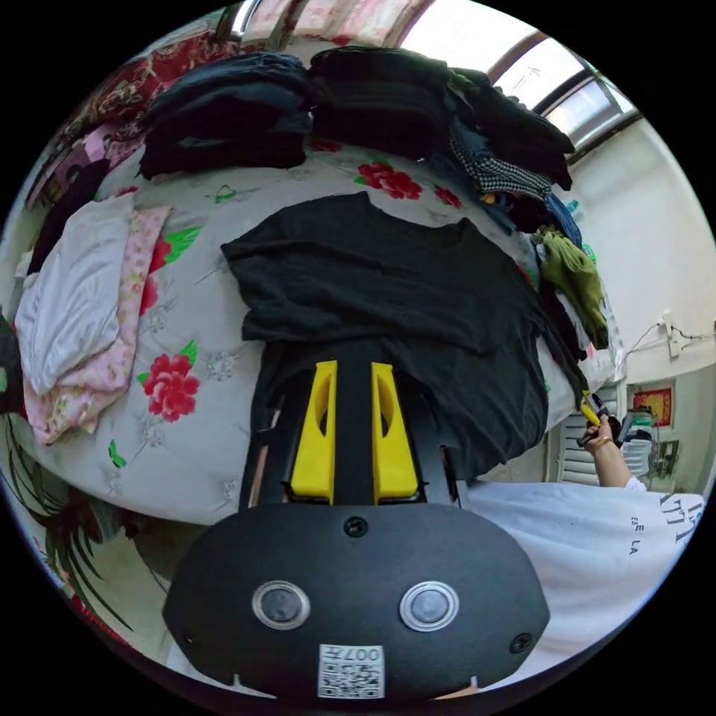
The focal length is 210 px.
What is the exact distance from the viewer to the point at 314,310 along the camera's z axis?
0.234 m

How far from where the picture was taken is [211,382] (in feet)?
0.663

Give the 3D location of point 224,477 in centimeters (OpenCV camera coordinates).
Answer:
(-14.9, 12.6, 18.2)

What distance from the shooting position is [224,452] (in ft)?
0.620

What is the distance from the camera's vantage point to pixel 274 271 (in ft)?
0.740

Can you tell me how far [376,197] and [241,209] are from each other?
0.247 metres

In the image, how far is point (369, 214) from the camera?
30.5 cm

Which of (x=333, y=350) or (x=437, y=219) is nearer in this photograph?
(x=333, y=350)

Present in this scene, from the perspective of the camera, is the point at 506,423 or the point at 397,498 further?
the point at 506,423

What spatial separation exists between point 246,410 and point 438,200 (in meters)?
0.565

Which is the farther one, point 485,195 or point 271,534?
point 485,195

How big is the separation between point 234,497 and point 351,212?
430mm

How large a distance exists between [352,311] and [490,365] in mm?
250

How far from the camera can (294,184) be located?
0.928 ft

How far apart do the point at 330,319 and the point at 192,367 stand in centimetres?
17.3

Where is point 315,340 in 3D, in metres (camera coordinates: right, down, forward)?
(-0.050, -0.025, 0.231)

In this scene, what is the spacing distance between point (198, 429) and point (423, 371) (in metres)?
0.288

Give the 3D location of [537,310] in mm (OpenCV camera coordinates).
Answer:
(425, -125, 385)

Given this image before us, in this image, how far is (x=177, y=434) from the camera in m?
0.175

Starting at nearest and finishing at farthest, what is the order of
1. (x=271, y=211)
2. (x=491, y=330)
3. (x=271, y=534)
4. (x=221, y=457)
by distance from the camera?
(x=271, y=534)
(x=221, y=457)
(x=271, y=211)
(x=491, y=330)

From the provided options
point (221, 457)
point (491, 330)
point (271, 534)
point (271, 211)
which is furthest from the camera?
point (491, 330)

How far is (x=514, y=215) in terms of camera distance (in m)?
0.432

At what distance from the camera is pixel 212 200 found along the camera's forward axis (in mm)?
232
